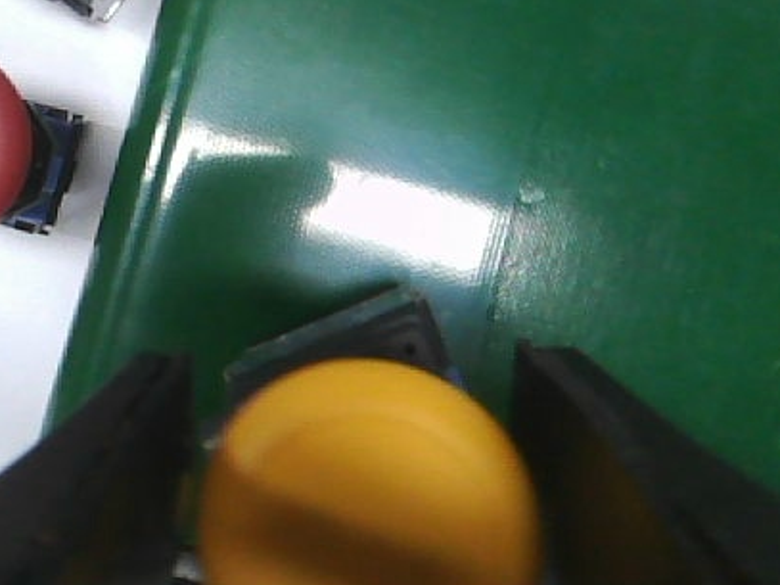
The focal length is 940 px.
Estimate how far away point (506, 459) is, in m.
0.104
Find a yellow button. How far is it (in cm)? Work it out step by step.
Pixel: (368, 505)
Edge pixels: (202, 514), (539, 537)
Span in pixels = sqrt((539 - 202)^2 + (537 - 514)^2) = 338 px
Real span: about 3.7 cm
Distance from the camera = focal length * real span / span in pixels = 940 * 3.7 / 338 = 10.3 cm
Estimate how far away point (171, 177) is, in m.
0.176
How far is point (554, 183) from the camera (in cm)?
18.2
